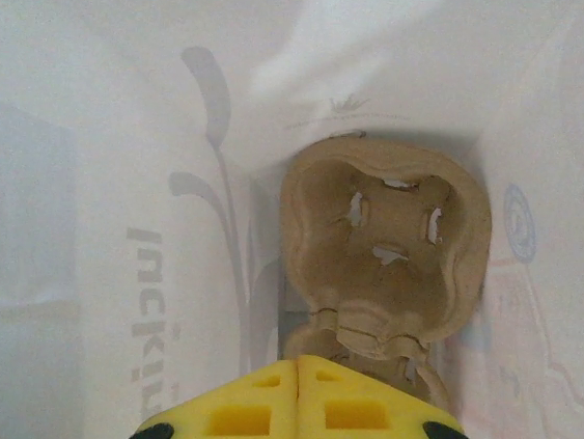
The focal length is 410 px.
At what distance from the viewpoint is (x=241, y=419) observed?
0.232ft

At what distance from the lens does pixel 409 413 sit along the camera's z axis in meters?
0.065

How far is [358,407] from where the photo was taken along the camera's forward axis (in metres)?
0.071

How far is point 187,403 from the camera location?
70 mm

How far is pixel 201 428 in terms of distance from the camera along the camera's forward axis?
2.48 inches

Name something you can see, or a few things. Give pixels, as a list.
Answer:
- pulp tray (385, 237)

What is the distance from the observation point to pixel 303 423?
63mm

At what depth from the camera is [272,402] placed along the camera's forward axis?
0.070 m

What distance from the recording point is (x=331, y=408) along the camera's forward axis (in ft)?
0.229
